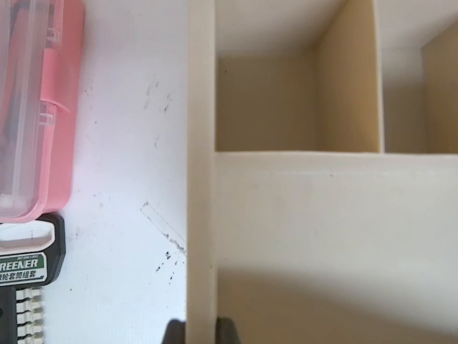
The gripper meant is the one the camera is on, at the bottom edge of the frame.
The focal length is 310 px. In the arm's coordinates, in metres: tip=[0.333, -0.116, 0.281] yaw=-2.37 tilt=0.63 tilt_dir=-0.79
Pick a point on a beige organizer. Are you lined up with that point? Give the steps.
Beige organizer: at (419, 246)
Where the gripper would land if lowered straight down: (200, 336)
Gap right in the picture ~ 0.094 m
Gap up in the picture ~ 0.021 m
Picture right, in the arm's axes = (cos(yaw), sin(yaw)) = (cos(-2.37), sin(-2.37)) = (-0.717, -0.697)
Picture up, in the arm's axes = (-sin(yaw), cos(yaw)) = (0.697, -0.717)
Move = gap right * picture right + gap up * picture up = 0.094 * (-0.717, -0.697) + 0.021 * (0.697, -0.717) = (-0.053, -0.081) m
New position = tip + move = (0.333, -0.116) + (-0.053, -0.081) = (0.280, -0.197) m
Length of the move = sqrt((-0.053)**2 + (-0.081)**2) = 0.097 m
Lined up (within 0.02 m)? 0.097 >= 0.02, so no
